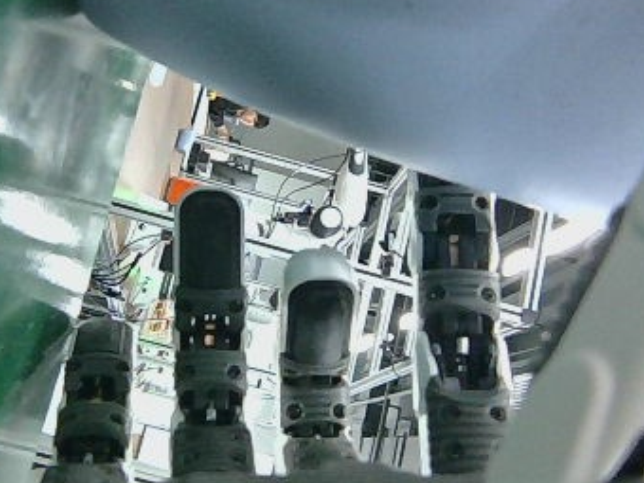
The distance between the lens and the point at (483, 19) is 0.157 m.
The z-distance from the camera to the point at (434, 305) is 0.217 m.
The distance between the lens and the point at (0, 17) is 0.142 m.
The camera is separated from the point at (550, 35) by 0.157 m.
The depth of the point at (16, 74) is 0.163 m.
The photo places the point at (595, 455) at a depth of 0.087 m.
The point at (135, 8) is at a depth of 0.176 m.
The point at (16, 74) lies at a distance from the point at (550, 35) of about 0.098 m.
